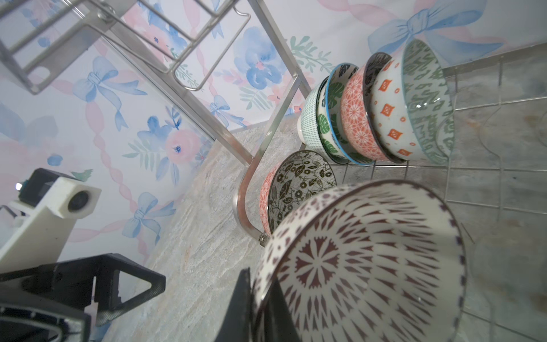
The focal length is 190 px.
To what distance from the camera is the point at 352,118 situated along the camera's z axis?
0.657 feet

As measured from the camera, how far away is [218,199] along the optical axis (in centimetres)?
52.7

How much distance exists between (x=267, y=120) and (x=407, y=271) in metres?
0.56

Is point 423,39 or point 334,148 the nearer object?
point 334,148

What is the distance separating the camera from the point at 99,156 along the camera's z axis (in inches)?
22.55

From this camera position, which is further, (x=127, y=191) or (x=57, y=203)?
(x=127, y=191)

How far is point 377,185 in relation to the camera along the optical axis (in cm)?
8.4

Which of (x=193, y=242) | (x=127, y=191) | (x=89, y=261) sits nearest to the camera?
(x=89, y=261)

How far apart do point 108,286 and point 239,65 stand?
49.6cm

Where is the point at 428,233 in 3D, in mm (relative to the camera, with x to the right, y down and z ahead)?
(90, 31, 101)

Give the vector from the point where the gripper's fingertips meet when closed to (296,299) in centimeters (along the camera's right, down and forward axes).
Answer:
(2.4, 2.3, 2.3)

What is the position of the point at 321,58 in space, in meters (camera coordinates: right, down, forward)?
(0.134, -0.225, 0.407)

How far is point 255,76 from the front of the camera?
51.5 centimetres

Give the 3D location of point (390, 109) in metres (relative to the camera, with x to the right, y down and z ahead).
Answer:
(0.119, -0.052, 0.172)

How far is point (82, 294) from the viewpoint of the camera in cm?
19.7

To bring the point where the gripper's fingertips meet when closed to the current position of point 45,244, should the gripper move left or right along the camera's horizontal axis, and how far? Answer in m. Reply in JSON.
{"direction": "left", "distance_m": 0.193}

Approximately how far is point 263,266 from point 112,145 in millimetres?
702

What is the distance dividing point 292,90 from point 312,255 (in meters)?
0.23

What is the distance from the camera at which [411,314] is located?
11.0 cm

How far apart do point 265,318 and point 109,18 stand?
199 mm

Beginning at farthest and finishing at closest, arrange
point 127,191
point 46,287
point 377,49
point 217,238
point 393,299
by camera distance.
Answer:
point 127,191 > point 217,238 > point 377,49 > point 46,287 > point 393,299

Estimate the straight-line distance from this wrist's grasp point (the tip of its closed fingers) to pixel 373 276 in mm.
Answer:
80

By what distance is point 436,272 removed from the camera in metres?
0.10

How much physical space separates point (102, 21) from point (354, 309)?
251 millimetres

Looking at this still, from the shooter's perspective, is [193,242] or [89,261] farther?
[193,242]

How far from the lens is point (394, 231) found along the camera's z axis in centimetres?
11.2

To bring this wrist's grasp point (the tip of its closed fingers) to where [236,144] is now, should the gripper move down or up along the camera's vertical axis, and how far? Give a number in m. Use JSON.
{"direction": "up", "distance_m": 0.079}
